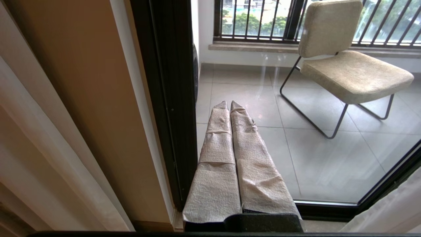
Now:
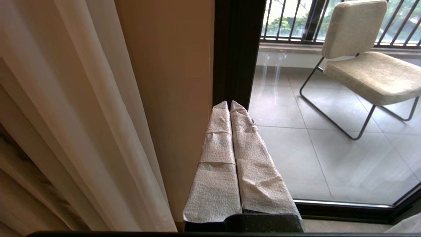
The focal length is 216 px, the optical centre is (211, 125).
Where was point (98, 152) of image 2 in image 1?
[12, 151]
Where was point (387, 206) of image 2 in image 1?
[352, 204]
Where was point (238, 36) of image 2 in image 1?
[168, 35]
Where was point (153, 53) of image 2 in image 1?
[69, 53]
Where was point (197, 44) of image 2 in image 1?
[109, 44]
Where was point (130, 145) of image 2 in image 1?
[47, 143]
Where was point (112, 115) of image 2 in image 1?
[18, 114]
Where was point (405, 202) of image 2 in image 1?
[367, 200]
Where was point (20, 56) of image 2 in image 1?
out of view
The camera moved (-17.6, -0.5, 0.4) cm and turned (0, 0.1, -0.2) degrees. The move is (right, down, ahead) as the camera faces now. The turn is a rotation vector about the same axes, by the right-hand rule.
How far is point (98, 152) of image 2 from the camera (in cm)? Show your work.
Same point in image 1: (12, 151)
Lens distortion: small
With the camera's turn undone = (12, 151) rotated by (0, -0.1, 0.2) degrees = (11, 150)
Shift in x = 11 - 98 = -87 px
Pixels from centre = 11 - 211 = -200 px
Depth = (focal length * move right - pixels from centre * move ahead) / shift = (216 * (-17.6) - (-200) * 0.4) / (-87) = (-3801.6 - (-80)) / (-87) = -3721.6 / (-87) = 42.8 cm
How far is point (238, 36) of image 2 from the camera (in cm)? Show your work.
Same point in image 1: (168, 35)
Lens distortion: small
With the camera's turn undone = (168, 35) rotated by (0, -0.1, 0.2) degrees = (168, 35)
Shift in x = 168 - 238 = -70 px
Pixels from centre = 168 - 211 = -43 px
Depth = (focal length * move right - pixels from centre * move ahead) / shift = (216 * (-17.6) - (-43) * 0.4) / (-70) = (-3801.6 - (-17.2)) / (-70) = -3784.4 / (-70) = 54.1 cm
